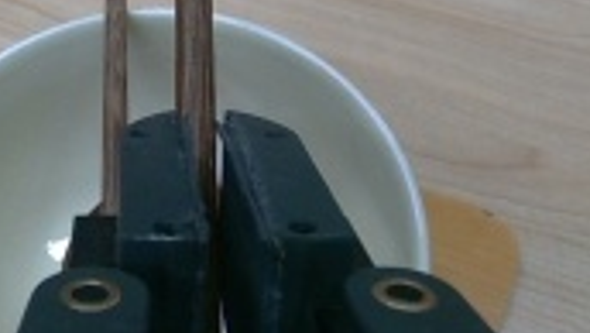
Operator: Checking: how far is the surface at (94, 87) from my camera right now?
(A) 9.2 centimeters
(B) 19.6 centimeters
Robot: (B) 19.6 centimeters
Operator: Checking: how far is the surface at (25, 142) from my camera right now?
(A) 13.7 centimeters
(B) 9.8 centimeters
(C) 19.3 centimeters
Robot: (C) 19.3 centimeters
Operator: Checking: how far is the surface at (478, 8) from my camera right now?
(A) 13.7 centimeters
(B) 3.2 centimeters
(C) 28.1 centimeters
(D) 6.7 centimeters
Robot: (C) 28.1 centimeters
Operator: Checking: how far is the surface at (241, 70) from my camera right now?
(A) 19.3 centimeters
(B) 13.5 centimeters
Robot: (A) 19.3 centimeters
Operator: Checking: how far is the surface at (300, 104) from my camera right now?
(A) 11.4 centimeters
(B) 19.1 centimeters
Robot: (B) 19.1 centimeters
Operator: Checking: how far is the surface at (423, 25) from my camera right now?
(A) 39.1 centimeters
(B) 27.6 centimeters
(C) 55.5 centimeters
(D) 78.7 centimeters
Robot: (B) 27.6 centimeters
